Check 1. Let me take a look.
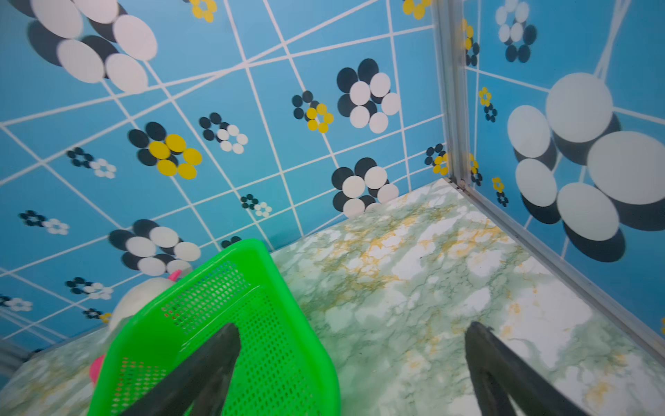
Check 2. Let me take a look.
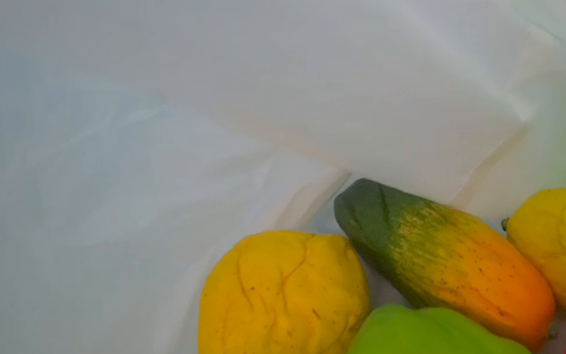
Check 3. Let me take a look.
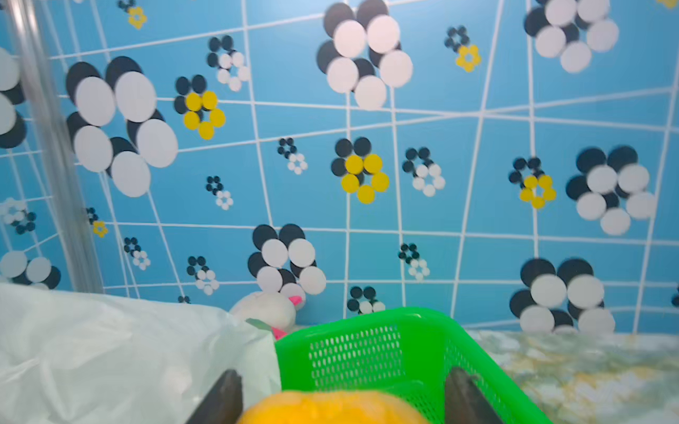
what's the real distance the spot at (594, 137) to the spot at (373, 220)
370 millimeters
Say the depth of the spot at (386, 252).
665 millimeters
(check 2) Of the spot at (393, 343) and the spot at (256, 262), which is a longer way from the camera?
the spot at (256, 262)
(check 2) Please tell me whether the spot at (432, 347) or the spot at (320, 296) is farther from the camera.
the spot at (320, 296)
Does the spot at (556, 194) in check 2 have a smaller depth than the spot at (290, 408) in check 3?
no
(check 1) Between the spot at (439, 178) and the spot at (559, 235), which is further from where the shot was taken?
the spot at (439, 178)
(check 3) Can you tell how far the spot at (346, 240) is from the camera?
676 millimeters
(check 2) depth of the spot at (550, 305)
124 millimeters
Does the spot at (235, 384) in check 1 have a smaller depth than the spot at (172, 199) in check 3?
yes
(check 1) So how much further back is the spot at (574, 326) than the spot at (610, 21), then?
50 millimeters
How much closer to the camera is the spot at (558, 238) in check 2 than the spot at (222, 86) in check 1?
281 millimeters
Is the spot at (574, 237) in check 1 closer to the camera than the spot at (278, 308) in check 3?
yes
